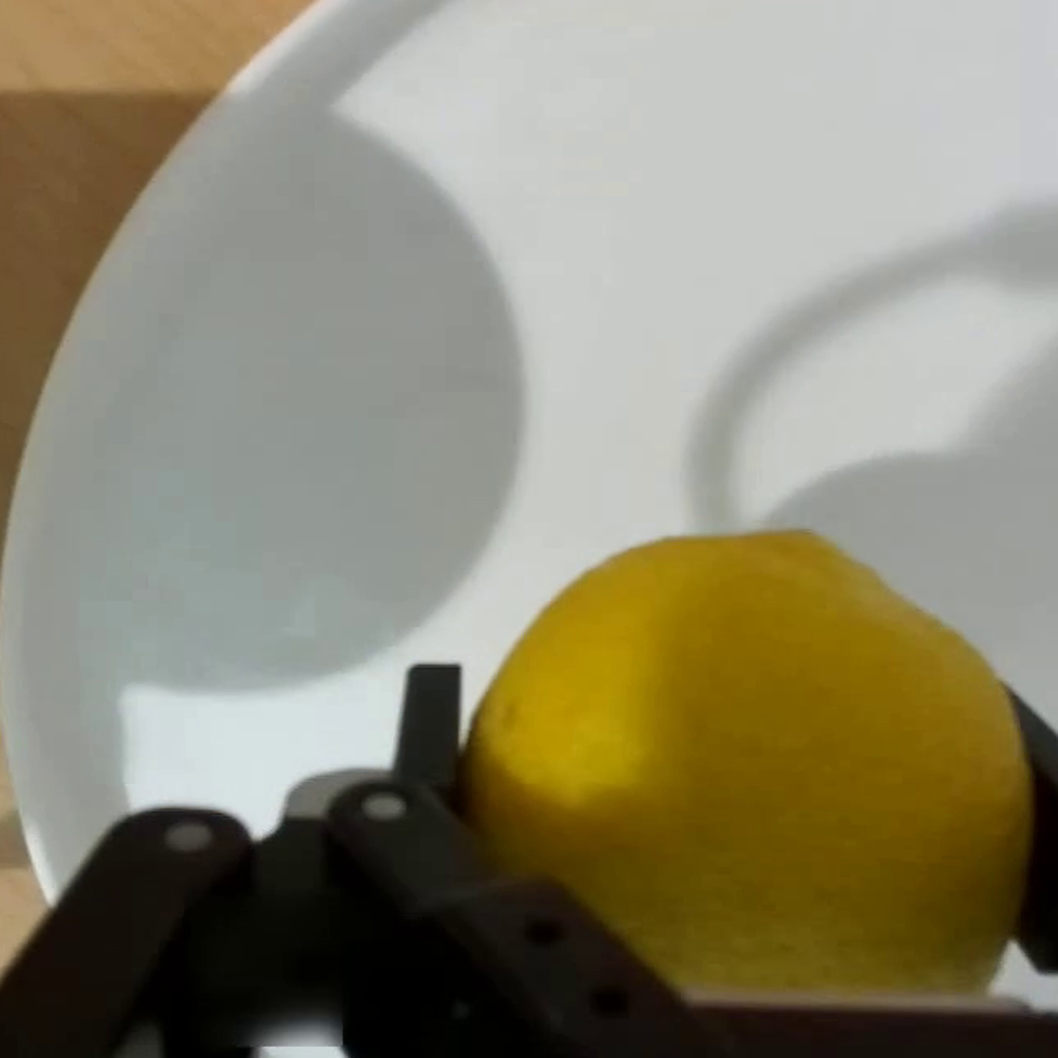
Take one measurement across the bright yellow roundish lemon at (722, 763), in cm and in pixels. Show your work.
Actual size ≈ 6.3 cm
Opposite edges: (466, 763), (1026, 763)
Size in pixels = 1026 - 466 = 560 px
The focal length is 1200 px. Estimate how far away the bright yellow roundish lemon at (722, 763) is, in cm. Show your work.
Depth = focal length · actual size / size in pixels = 1200 · 6.3 / 560 = 13.5 cm
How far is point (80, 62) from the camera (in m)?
0.18
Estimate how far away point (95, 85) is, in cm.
17.8
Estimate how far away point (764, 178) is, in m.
0.19
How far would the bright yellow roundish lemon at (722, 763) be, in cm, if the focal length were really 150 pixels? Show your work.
Depth = focal length · actual size / size in pixels = 150 · 6.3 / 560 = 1.7 cm
